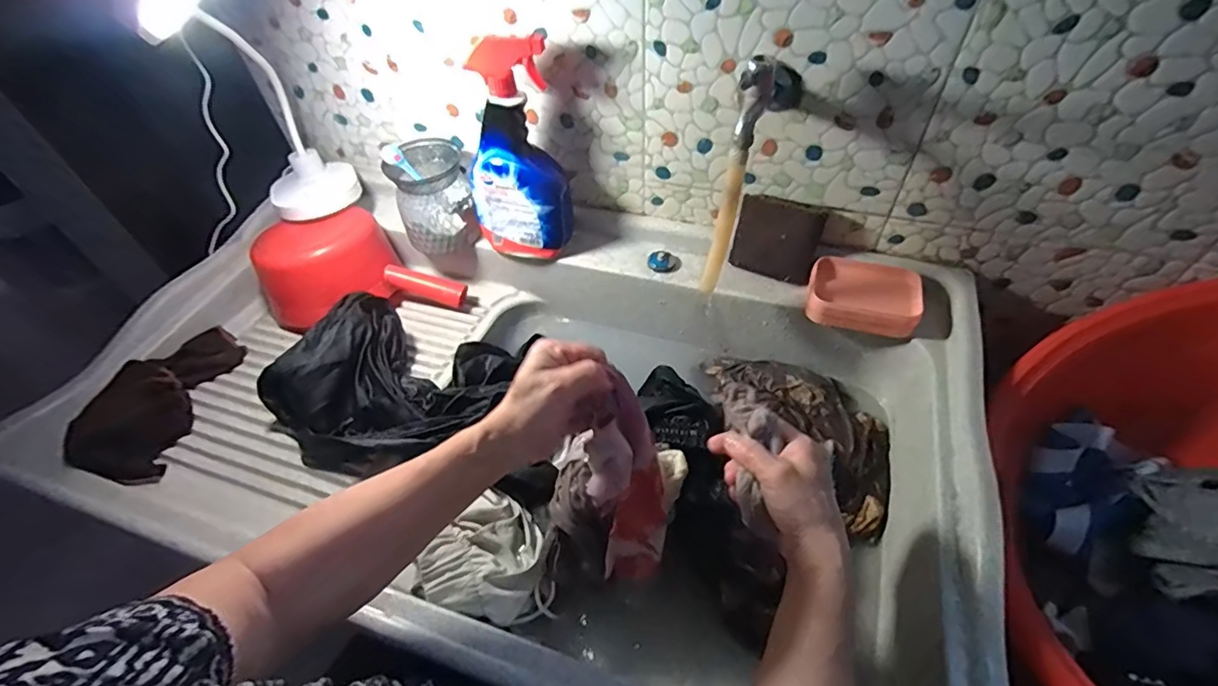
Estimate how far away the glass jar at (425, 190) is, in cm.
75.0
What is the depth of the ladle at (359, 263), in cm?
75.3
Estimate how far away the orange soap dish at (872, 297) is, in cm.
65.3
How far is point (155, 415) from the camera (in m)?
0.64
